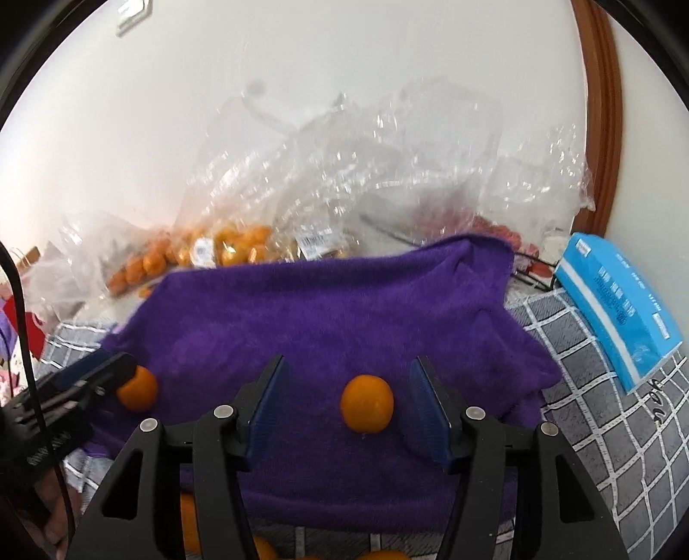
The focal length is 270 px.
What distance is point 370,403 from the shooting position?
141 millimetres

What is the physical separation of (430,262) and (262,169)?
0.232 metres

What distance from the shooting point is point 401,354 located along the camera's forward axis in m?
0.195

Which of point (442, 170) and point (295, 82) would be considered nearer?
point (442, 170)

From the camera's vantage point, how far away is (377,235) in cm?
28.0

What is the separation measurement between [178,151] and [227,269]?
9.96 inches

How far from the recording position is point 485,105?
0.456ft

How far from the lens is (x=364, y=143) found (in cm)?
22.7

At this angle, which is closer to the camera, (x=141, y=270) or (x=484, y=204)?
(x=484, y=204)

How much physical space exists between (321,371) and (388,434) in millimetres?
68

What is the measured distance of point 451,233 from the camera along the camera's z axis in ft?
0.854

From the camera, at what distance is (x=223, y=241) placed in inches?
12.12

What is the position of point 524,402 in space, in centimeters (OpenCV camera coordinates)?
(10.0, 6.2, 11.8)

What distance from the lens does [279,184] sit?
30.0 centimetres

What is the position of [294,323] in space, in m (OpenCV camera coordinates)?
(-0.048, 0.027, 0.231)

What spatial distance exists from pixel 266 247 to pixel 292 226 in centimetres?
4.6

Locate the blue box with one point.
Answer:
(619, 310)

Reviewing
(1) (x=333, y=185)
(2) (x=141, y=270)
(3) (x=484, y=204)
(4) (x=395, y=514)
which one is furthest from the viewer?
(2) (x=141, y=270)
